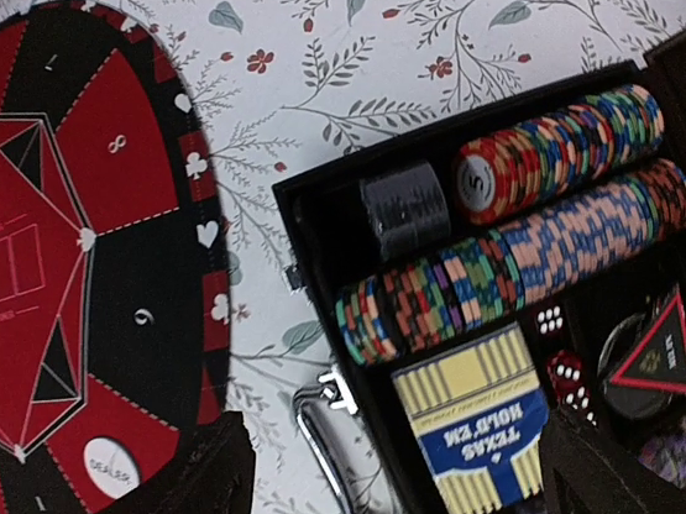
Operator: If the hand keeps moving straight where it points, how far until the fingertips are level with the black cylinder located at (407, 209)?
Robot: About 0.102 metres along the axis.
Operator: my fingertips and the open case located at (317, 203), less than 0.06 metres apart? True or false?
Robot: false
